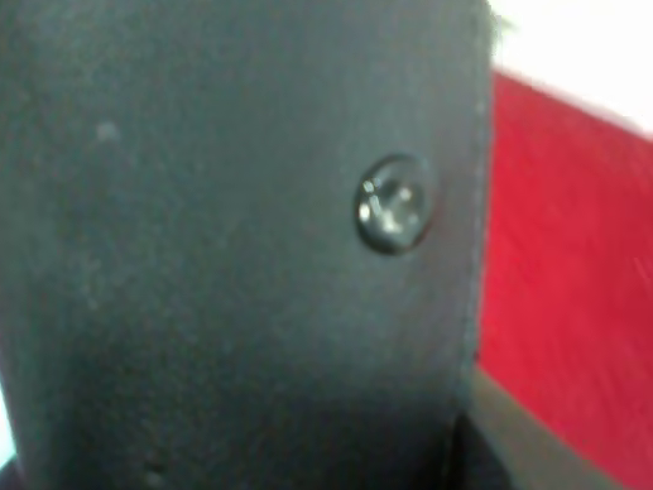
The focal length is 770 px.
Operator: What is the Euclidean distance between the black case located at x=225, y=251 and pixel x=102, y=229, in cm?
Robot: 1.2cm.
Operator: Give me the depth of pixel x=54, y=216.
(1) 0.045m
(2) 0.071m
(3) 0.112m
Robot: 2
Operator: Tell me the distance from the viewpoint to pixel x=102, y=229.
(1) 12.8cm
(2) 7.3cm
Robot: 2
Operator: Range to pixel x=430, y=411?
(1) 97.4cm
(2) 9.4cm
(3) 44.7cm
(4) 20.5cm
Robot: 2
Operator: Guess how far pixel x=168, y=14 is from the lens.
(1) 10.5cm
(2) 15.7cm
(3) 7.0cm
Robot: 3
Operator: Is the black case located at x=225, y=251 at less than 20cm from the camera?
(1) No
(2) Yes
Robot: 2
